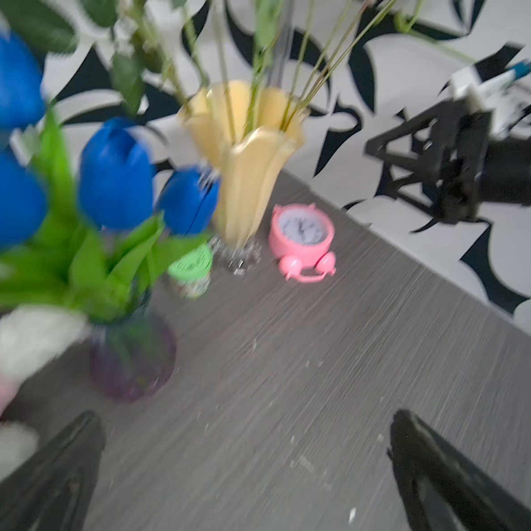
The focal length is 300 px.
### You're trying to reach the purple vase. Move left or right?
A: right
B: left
B

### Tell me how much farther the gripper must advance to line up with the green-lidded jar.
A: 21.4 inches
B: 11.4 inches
B

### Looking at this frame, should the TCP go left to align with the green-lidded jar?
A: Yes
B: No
A

